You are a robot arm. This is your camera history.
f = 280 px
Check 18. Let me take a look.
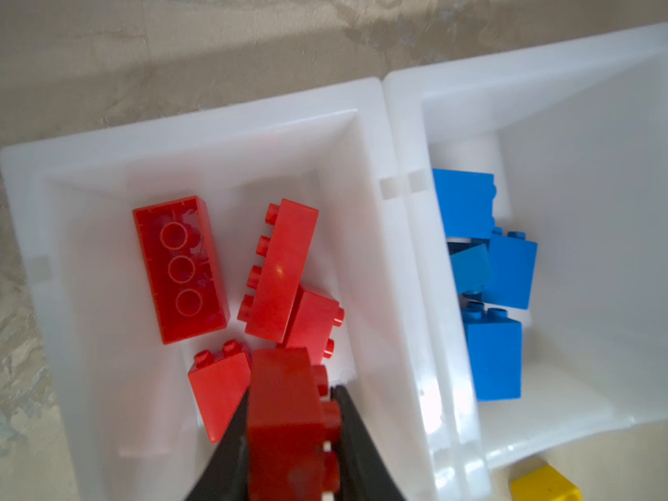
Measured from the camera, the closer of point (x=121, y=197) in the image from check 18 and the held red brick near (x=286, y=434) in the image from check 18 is the held red brick near (x=286, y=434) in the image from check 18.
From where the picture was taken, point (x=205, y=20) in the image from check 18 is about 14.9 cm away.
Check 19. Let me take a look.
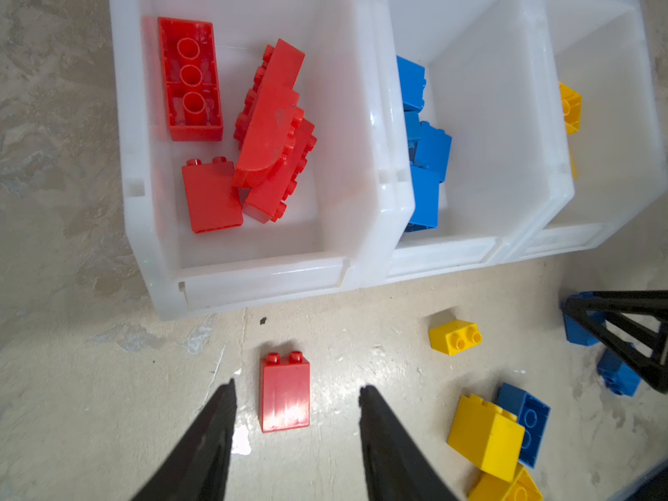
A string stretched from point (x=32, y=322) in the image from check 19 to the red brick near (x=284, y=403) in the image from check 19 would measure 15.2 cm.
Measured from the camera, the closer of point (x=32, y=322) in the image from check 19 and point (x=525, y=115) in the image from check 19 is point (x=32, y=322) in the image from check 19.
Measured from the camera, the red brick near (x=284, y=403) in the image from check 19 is 17.9 cm away.
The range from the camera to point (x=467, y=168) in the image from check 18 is 18.5 cm.
